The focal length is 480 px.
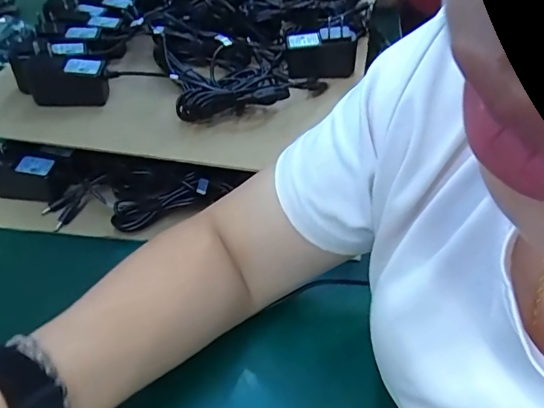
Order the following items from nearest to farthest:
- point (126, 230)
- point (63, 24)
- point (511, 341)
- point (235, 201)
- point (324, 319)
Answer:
1. point (511, 341)
2. point (235, 201)
3. point (324, 319)
4. point (126, 230)
5. point (63, 24)

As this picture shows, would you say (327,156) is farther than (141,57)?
No

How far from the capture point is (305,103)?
48.4 cm

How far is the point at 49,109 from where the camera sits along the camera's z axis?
0.467m

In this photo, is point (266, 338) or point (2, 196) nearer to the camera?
point (266, 338)

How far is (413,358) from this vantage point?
0.235 m

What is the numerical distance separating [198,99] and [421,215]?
26.6 centimetres

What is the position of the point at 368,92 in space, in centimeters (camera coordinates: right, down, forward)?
(5.1, -5.9, 25.5)

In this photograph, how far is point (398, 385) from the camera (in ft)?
0.826

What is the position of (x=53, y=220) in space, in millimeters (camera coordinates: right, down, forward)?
(-204, 16, 451)

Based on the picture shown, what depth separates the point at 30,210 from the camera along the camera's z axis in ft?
1.531

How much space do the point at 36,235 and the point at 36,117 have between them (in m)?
0.112

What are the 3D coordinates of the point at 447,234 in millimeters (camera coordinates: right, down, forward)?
(82, 14, 224)

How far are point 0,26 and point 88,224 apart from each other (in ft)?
1.411

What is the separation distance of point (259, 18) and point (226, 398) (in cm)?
39.3

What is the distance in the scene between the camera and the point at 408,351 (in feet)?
0.778

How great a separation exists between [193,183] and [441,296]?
0.914 feet

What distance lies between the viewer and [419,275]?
23.6cm

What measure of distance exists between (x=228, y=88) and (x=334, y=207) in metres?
0.216

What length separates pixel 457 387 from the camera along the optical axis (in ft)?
0.722

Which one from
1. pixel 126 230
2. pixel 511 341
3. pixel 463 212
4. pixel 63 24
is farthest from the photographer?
pixel 63 24

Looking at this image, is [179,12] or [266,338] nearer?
[266,338]

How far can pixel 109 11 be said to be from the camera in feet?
1.810
